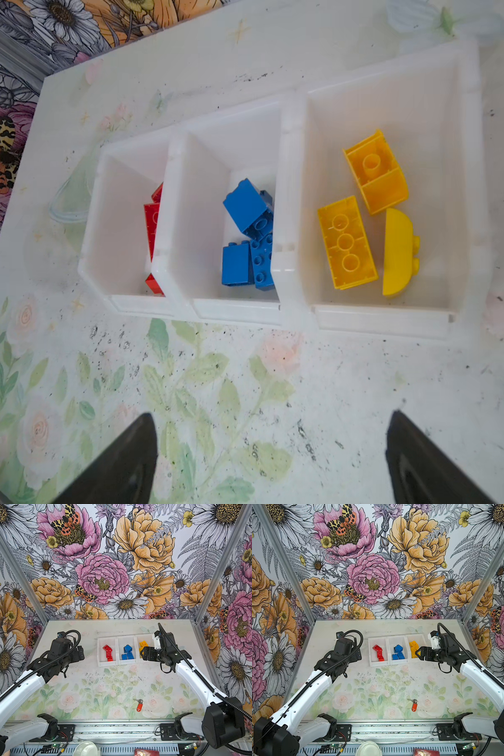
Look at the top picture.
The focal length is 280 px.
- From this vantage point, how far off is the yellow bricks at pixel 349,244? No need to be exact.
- About 22 cm from the camera.
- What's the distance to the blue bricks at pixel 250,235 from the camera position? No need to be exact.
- Around 26 cm.
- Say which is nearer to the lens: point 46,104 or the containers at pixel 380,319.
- the containers at pixel 380,319
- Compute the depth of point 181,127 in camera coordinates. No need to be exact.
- 28 cm or so.
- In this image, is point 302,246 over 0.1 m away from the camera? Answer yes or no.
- Yes
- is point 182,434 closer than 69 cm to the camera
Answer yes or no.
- Yes
